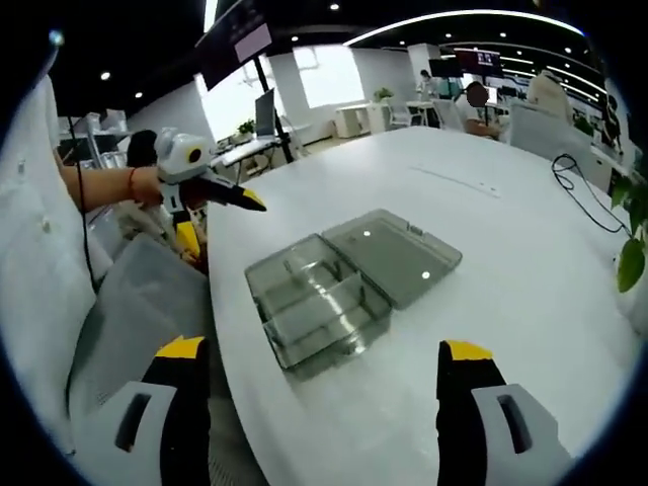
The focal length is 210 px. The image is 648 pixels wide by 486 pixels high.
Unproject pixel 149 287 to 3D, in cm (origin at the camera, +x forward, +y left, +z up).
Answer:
(22.8, 25.1, -5.5)

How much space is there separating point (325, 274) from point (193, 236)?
18.3 centimetres

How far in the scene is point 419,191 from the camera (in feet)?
1.382

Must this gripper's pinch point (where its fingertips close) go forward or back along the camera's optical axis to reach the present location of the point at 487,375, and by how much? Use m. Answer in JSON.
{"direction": "back", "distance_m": 0.066}

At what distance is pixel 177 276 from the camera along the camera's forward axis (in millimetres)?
294

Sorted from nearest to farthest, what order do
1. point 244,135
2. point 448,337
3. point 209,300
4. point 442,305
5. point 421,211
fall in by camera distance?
point 448,337, point 442,305, point 209,300, point 421,211, point 244,135

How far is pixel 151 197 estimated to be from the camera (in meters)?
0.253

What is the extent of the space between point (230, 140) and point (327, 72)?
3.167m

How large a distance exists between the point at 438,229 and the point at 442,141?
2.156ft

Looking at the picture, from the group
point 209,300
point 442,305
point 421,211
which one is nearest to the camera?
point 442,305

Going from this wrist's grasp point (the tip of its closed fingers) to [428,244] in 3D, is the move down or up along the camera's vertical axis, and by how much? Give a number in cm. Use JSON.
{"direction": "up", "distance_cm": 6.7}

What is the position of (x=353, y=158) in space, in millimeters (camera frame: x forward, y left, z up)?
(701, -101, 314)

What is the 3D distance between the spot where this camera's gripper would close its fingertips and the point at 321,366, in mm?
77

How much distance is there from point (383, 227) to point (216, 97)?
5.069 metres

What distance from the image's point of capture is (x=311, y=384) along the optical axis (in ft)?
0.596

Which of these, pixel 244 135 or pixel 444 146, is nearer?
pixel 444 146

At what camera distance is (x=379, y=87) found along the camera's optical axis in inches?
172.58

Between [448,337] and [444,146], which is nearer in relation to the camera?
[448,337]

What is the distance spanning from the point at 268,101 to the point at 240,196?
0.726 metres

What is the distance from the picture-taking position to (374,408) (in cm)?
14.9

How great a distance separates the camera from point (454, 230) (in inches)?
11.90

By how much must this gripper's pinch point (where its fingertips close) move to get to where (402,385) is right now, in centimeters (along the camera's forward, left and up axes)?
(3.4, -6.8, -6.5)

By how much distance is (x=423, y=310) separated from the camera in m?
0.217

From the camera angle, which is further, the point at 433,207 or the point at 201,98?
the point at 201,98

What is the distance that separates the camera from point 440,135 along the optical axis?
0.815m

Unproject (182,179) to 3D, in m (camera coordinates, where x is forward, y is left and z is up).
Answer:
(0.255, 0.209, 0.101)

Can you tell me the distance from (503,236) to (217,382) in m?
0.462
